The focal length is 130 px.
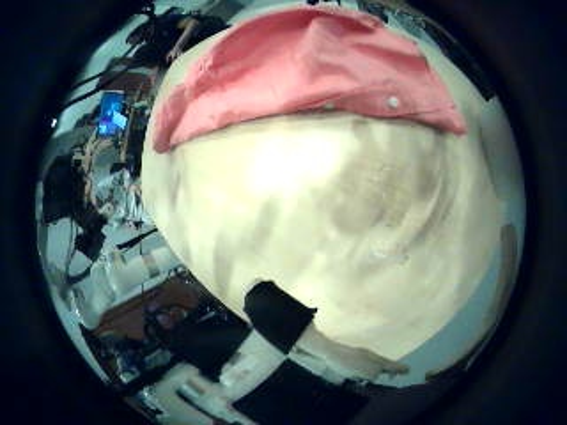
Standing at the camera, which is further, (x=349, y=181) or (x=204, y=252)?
(x=204, y=252)

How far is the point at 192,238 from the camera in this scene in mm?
306

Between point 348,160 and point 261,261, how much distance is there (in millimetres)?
200

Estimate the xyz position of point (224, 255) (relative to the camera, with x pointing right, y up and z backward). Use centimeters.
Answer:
(-11.6, -9.9, -25.9)

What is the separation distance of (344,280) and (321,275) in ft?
0.113

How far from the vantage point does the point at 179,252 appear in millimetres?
365

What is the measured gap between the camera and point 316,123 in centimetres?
14.4

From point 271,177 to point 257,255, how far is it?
0.131 metres

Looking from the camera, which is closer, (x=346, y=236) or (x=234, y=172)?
(x=346, y=236)

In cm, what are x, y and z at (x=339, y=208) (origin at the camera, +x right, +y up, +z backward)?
(7.2, 0.1, -15.3)

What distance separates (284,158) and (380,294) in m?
0.240

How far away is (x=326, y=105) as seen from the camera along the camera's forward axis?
12.0cm

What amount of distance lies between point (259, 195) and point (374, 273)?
19.8cm

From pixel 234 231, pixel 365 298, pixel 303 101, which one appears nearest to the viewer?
pixel 303 101

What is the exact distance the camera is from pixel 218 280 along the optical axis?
29.2 cm

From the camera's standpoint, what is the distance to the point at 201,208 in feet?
0.865

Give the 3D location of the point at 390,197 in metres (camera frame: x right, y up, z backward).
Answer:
(0.128, 0.013, -0.125)

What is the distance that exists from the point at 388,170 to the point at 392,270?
0.128 meters

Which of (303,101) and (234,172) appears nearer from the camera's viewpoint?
(303,101)

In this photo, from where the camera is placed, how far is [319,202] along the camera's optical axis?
162 mm

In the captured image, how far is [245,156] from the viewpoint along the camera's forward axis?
19.5 centimetres

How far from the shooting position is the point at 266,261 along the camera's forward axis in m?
0.214

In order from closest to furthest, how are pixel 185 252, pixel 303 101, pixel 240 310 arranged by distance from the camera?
pixel 303 101 → pixel 240 310 → pixel 185 252
